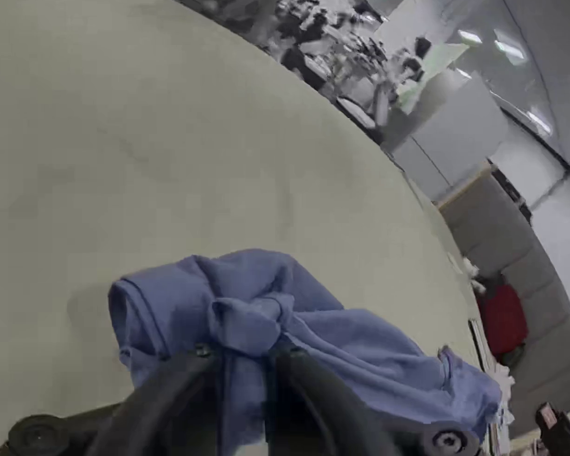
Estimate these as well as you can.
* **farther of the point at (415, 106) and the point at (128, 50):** The point at (415, 106)
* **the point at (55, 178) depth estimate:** 0.13 meters
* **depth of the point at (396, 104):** 2.95 meters
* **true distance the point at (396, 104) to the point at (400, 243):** 3.15 meters
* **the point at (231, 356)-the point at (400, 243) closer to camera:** The point at (231, 356)
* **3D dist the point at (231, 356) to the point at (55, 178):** 0.16 meters
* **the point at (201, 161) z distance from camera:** 0.24 meters
